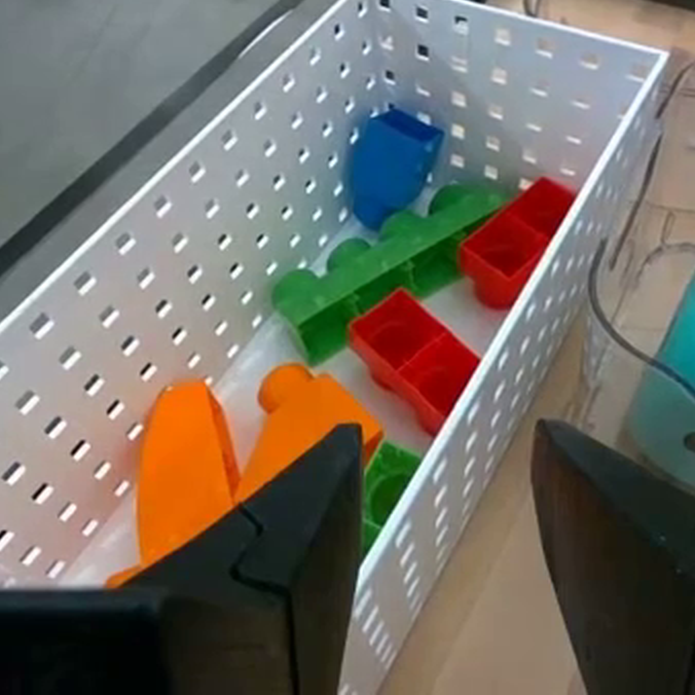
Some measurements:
> Where does the white basket at (243, 325) sit laterally compared with the fingertips? [centimeters]
left by 8.3
> Teleop check — nudging the hand 30 cm forward, would it still be short of the white basket at (243, 325)? Yes or no?
No
